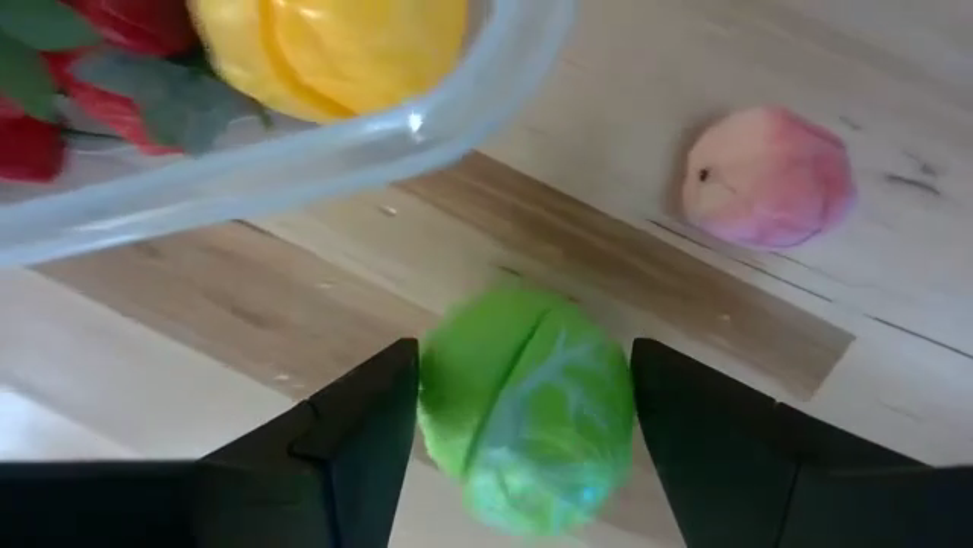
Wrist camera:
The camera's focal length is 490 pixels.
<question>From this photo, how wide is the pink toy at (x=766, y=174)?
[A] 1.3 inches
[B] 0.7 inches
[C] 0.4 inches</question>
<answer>[A] 1.3 inches</answer>
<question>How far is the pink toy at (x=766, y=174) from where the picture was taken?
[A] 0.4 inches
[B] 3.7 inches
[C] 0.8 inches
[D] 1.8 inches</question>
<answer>[B] 3.7 inches</answer>
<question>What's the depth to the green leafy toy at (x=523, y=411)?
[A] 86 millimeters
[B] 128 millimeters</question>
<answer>[A] 86 millimeters</answer>
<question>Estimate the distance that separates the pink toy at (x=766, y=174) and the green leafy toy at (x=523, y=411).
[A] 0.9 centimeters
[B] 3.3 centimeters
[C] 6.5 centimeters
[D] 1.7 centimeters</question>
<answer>[C] 6.5 centimeters</answer>
